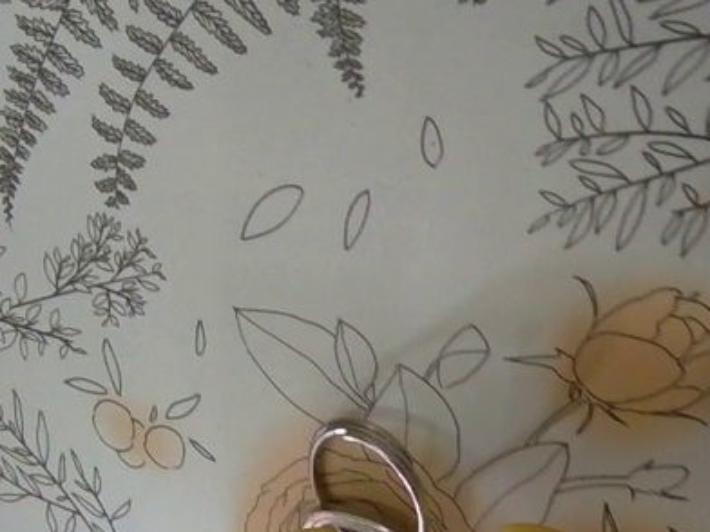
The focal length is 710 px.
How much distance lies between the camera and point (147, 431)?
0.402 feet

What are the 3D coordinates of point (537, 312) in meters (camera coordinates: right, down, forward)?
(0.024, 0.006, 0.093)

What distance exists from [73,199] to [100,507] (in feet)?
0.183

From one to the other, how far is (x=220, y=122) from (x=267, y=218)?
16 millimetres

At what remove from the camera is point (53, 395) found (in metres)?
0.129

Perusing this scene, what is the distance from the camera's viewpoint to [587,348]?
3.58 inches

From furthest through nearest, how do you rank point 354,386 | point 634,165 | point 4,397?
point 4,397, point 354,386, point 634,165

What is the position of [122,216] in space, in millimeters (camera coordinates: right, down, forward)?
(-37, -8, 116)

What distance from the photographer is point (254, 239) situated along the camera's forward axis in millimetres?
108

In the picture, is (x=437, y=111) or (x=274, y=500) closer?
(x=437, y=111)

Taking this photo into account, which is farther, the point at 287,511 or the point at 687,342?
the point at 287,511

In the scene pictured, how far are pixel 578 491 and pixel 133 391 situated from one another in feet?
0.243

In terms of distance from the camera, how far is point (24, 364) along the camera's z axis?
0.429ft

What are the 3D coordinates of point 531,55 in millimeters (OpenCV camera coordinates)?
(22, -26, 87)

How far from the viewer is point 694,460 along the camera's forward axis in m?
0.088

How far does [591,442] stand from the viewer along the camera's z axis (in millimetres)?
93

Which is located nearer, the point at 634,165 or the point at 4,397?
the point at 634,165

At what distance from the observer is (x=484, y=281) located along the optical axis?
95 mm

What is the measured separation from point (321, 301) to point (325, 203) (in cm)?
1.4

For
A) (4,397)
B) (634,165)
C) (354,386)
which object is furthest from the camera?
(4,397)

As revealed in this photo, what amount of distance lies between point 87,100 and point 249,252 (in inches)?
1.41

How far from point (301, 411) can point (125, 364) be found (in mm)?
33

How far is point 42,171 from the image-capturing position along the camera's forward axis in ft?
0.396
